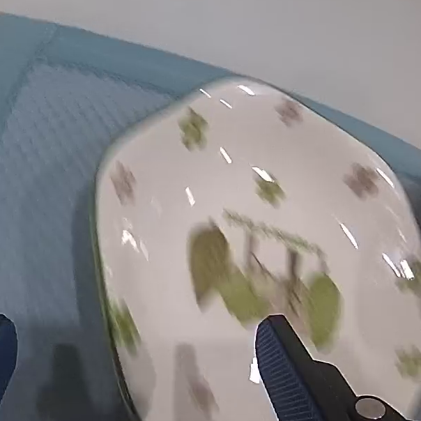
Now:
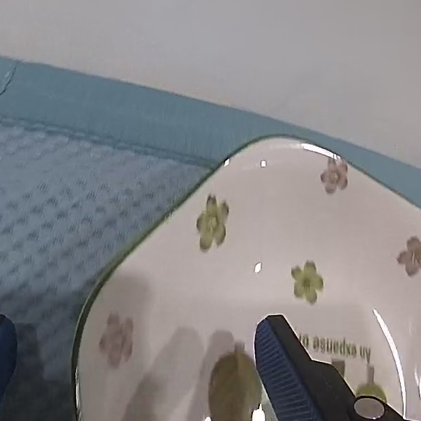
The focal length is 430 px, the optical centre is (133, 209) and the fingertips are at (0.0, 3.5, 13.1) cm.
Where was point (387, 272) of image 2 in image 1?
[338, 192]
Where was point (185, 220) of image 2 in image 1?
[172, 121]
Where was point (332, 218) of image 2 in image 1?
[291, 144]
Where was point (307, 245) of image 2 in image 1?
[270, 162]
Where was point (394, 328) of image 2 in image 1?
[346, 237]
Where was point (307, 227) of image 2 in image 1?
[270, 148]
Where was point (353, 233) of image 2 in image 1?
[309, 158]
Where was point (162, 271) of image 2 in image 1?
[154, 157]
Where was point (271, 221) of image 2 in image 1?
[241, 139]
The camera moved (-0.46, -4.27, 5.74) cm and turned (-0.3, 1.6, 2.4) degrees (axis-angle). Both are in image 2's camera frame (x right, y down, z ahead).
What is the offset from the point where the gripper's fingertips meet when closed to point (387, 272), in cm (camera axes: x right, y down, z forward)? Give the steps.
Match in image 1: (338, 192)
Lens distortion: too large to triangulate
Depth ≈ 16.3 cm
Right of the camera ≈ 11.1 cm
Down from the camera ≈ 2.7 cm
Offset = (right, down, depth) - fingertips = (11.1, 2.7, 16.3) - (0.0, 3.5, 13.1) = (11.1, -0.8, 3.2) cm
If I closed now, would that point be between the fingertips? no
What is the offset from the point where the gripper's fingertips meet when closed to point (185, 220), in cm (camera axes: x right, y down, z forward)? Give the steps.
Match in image 1: (172, 121)
Lens distortion: small
With the camera's turn undone = (172, 121) rotated by (0.3, -1.6, -2.4) degrees = (156, 118)
Disparity in y = 118 - 220 = -102 px
Pixels from centre = 118 - 209 = -91 px
Depth = (focal length * move down - pixels from centre * move ahead) / disparity = (430 * (-4.27) - (-91) * 5.74) / (-102) = (-1836.1 - (-522.34)) / (-102) = -1313.76 / (-102) = 12.9 cm
Right of the camera = (x - centre x) * depth / focal length = (185 - 133) * 12.9 / 430 = 1.6 cm
Down from the camera = (y - centre y) * depth / focal length = (220 - 209) * 12.9 / 430 = 0.3 cm
Offset = (right, down, depth) - fingertips = (1.6, 0.3, 12.9) - (0.0, 3.5, 13.1) = (1.6, -3.2, -0.2) cm
If I closed now, would that point be between the fingertips? no
